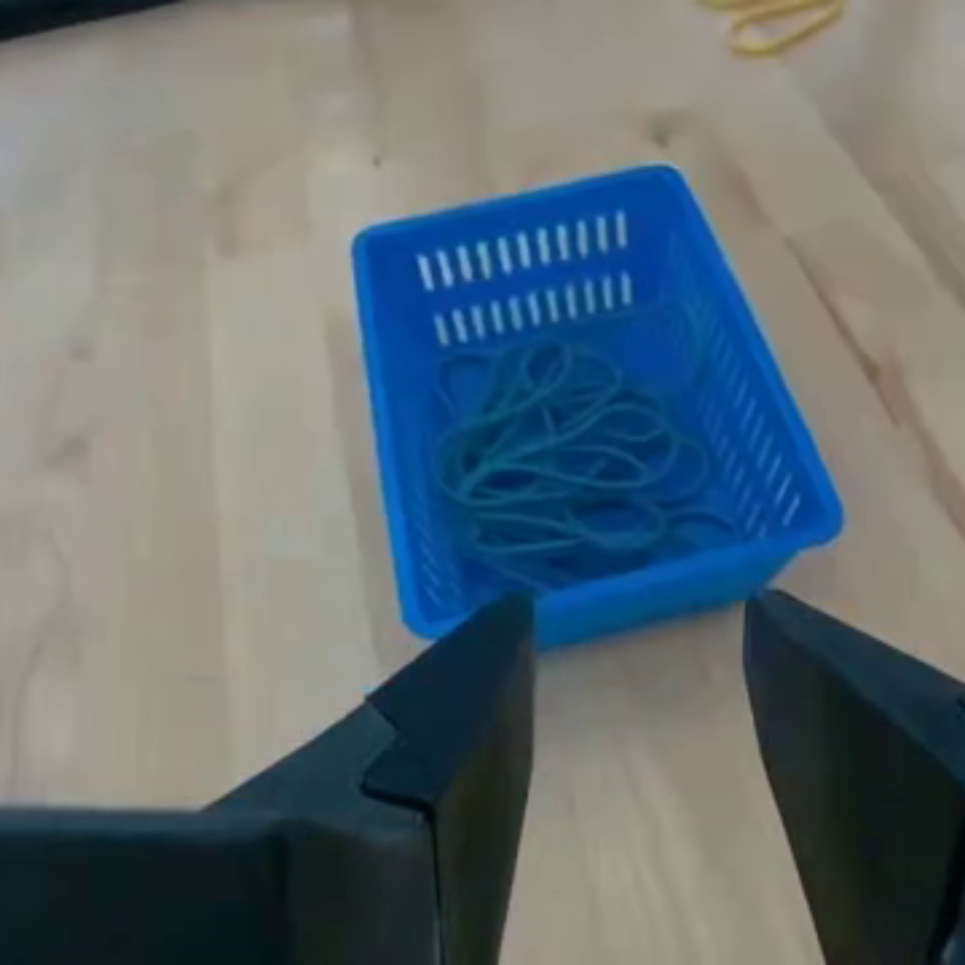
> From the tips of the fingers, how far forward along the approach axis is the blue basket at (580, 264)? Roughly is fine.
9 in
